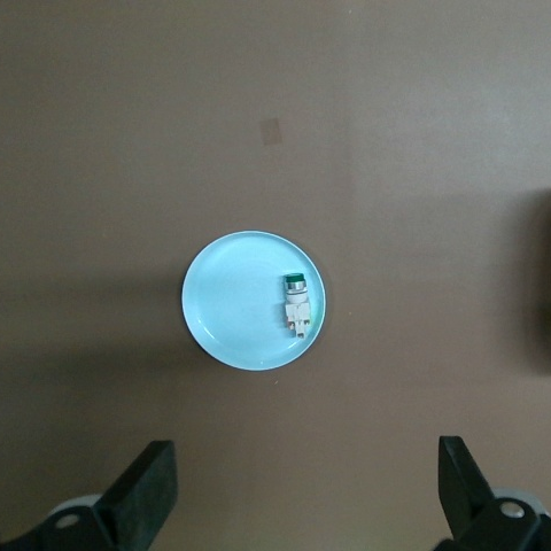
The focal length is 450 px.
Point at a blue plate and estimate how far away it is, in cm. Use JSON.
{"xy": [233, 297], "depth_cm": 58.3}
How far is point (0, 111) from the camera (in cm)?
54.1
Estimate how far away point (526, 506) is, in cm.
10.4
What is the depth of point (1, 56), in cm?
52.9
